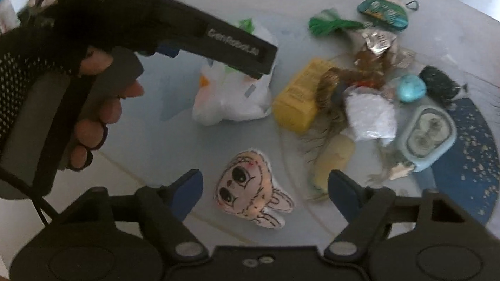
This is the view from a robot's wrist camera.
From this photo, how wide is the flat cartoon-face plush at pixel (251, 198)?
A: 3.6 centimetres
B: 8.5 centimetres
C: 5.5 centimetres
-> C
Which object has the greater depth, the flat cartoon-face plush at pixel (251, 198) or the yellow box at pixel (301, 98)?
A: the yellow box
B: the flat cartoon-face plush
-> A
